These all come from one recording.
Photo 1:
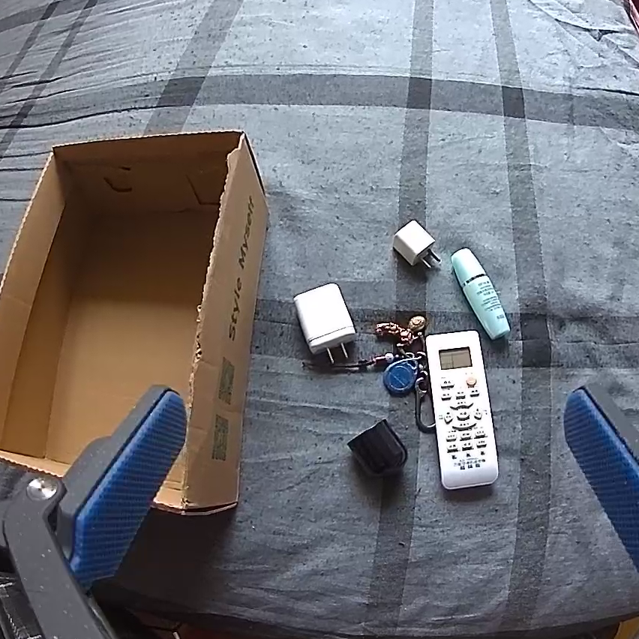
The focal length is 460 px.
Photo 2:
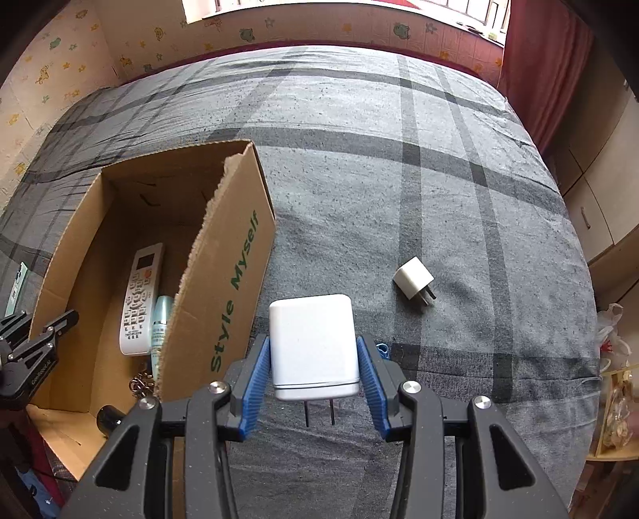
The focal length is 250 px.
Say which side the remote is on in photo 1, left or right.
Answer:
Right
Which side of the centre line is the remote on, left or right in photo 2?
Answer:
Left
